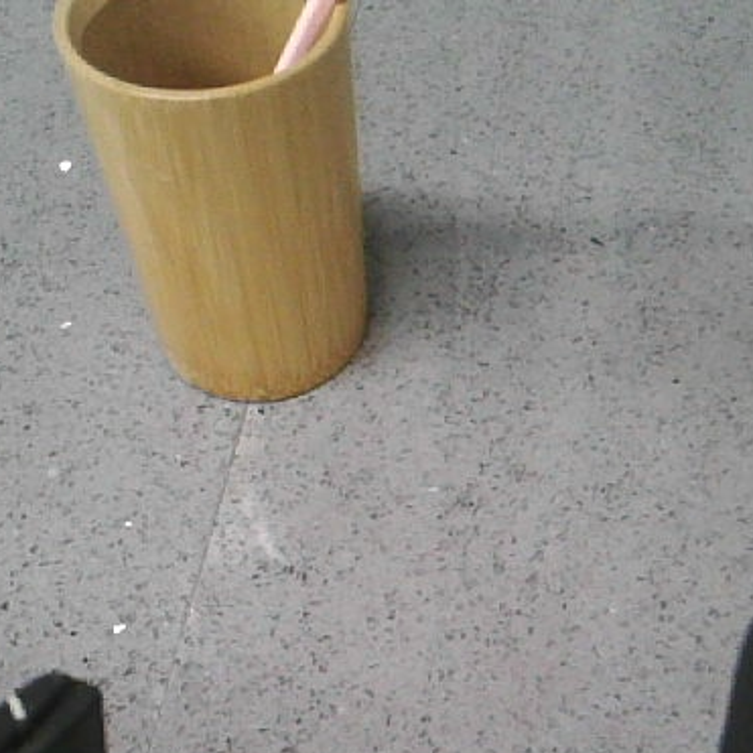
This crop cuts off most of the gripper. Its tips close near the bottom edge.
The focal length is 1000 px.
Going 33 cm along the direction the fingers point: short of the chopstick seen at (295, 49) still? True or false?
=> false
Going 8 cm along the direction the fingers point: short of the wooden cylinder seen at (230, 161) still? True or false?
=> true
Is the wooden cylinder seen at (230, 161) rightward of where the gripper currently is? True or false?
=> false
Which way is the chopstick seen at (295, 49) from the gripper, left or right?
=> left
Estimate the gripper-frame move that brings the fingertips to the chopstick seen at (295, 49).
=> left: 3.2 cm; up: 8.1 cm; forward: 21.4 cm
